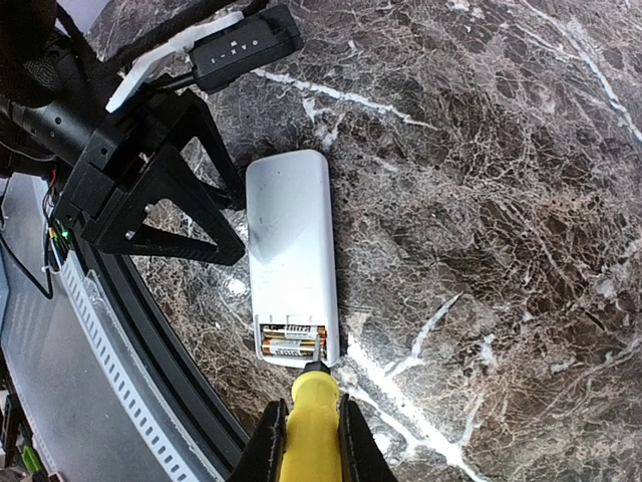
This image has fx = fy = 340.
Q: How far into the scene is point (361,128), counting from the camera?
A: The camera is 207mm from point (361,128).
Q: Point (542,253) to point (35,398), how far?
A: I'd say 685mm.
Q: How much larger is the depth of point (65,380) than that of point (358,359)?
A: About 146mm further away.
Q: Checking: how far is point (578,403) from my camera right now?
A: Approximately 142mm.
Q: What's the camera depth reading for point (35,398)?
A: That's 404mm.
